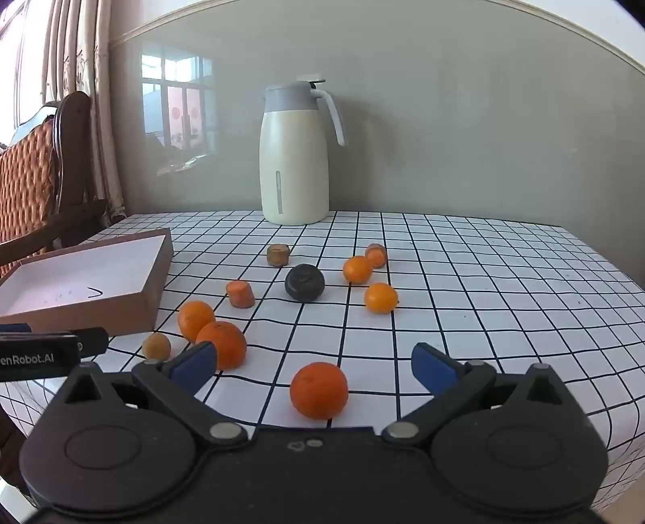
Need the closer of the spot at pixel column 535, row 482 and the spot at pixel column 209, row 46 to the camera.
Comparing the spot at pixel column 535, row 482 and the spot at pixel column 209, row 46, the smaller distance from the camera belongs to the spot at pixel column 535, row 482.
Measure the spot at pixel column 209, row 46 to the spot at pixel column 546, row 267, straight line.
Taking depth into account, the spot at pixel column 209, row 46 and the spot at pixel column 546, row 267 are 829 mm apart.
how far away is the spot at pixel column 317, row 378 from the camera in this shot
In this image, the depth of the spot at pixel column 317, row 378 is roughly 181 mm.
